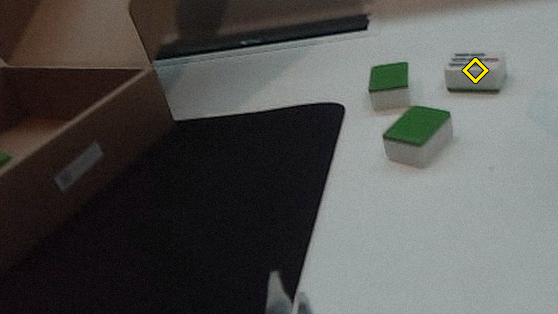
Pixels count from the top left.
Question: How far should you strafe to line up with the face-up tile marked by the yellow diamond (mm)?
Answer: 105 mm to the right

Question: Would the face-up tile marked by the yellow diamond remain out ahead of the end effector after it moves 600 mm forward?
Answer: no

